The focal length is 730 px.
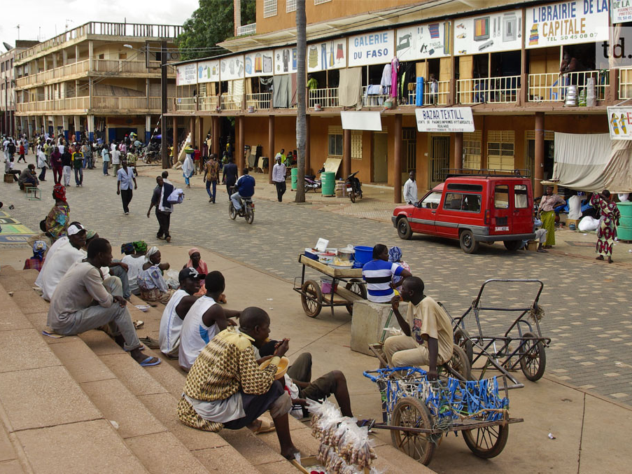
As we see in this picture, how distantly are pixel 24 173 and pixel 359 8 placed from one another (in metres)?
16.7

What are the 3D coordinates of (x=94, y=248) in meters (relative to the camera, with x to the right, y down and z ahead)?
(-2.29, 0.12, 7.54)

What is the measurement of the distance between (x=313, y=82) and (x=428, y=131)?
727 centimetres

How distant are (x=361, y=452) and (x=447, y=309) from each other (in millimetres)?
6457

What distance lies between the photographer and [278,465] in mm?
5254

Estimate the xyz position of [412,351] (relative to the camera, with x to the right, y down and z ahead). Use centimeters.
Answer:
(92, 108, 687)

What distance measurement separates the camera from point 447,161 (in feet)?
99.1

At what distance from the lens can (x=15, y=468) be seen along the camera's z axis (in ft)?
14.2

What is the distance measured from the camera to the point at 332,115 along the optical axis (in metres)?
31.9

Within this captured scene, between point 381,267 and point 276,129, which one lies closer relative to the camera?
point 381,267

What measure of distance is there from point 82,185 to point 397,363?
95.1 feet

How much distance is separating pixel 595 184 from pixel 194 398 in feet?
57.6

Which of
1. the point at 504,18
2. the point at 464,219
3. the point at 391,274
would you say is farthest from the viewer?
the point at 504,18

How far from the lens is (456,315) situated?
435 inches

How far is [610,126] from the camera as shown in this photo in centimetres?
1913

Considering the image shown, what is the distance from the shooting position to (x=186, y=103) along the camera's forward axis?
45.2m

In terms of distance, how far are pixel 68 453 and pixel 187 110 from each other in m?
40.3

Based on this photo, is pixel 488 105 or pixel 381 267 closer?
pixel 381 267

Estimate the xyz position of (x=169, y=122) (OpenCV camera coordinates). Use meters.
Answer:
(-11.94, -9.33, 59.20)

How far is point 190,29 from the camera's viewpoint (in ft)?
178

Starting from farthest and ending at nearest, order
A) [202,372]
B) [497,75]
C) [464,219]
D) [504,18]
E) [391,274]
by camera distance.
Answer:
[497,75] > [504,18] > [464,219] > [391,274] > [202,372]

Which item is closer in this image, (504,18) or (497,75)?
(504,18)

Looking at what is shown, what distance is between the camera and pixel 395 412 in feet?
20.4
